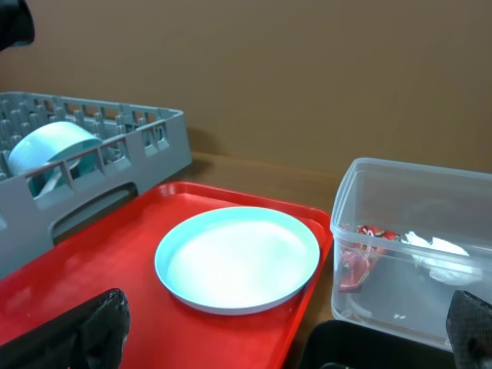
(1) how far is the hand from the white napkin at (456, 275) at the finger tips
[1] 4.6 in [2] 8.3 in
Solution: 2
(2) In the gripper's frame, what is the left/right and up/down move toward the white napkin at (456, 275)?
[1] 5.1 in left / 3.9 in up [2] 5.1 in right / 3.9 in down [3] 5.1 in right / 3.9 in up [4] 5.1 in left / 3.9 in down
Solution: 2
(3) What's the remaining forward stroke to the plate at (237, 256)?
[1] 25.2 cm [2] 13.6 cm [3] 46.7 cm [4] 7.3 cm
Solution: 1
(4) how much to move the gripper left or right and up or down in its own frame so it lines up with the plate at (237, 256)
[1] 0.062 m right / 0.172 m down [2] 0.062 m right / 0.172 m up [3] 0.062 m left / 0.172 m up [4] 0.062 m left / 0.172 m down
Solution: 4
